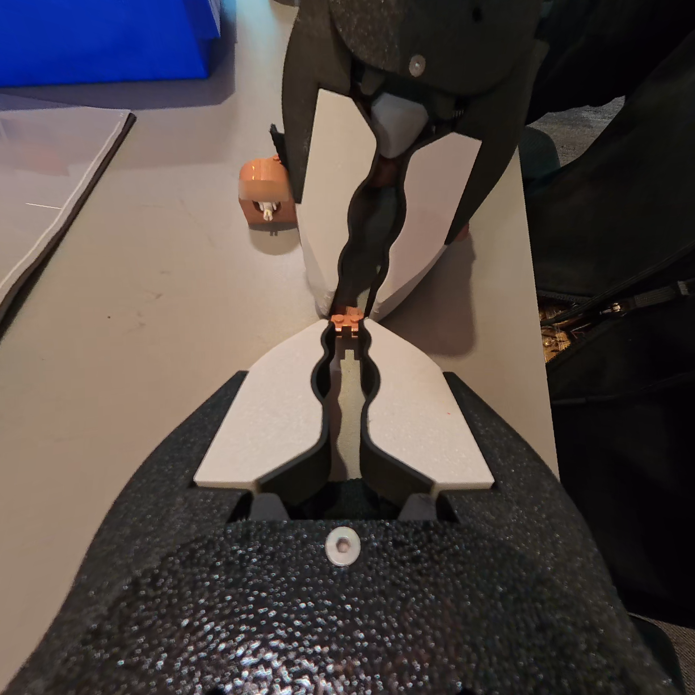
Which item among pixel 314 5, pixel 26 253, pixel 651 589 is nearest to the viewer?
pixel 314 5

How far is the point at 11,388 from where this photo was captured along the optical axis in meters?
0.149

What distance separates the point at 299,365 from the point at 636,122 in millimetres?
295

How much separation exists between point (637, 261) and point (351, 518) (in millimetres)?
219

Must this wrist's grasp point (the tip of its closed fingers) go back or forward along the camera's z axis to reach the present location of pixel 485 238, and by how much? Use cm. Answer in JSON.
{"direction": "forward", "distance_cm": 4.8}

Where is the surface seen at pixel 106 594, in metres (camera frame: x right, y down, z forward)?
(-0.039, 0.039, 0.047)

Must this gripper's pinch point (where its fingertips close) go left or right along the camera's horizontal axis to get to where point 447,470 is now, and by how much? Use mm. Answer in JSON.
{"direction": "right", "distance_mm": 23}

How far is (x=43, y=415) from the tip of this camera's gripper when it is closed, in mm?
158

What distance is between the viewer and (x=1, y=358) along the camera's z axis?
15.4 cm

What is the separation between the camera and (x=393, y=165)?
0.159m

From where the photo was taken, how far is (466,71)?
105 mm

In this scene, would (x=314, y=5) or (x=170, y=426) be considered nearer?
(x=314, y=5)

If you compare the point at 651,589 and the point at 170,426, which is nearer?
the point at 170,426

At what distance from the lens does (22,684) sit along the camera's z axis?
0.039 m

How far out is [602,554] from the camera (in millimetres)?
211

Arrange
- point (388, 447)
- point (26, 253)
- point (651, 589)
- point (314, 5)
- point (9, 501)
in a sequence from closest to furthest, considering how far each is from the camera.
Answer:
point (388, 447) < point (314, 5) < point (9, 501) < point (26, 253) < point (651, 589)

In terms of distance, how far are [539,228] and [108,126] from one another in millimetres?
340

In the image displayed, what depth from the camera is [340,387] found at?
0.156 m

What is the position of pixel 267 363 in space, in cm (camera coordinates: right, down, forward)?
(-2.7, 0.5, 9.7)

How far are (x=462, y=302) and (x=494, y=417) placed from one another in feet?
0.365

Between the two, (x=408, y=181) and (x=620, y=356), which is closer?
(x=408, y=181)

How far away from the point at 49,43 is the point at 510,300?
1.173 feet

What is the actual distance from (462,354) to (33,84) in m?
0.374

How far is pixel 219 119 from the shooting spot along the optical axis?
22.1 cm

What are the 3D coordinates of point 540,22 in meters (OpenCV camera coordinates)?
(0.134, -0.225, 0.201)

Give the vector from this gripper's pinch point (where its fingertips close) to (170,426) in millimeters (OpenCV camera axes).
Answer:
(-88, 50, 3)

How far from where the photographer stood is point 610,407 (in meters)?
0.184
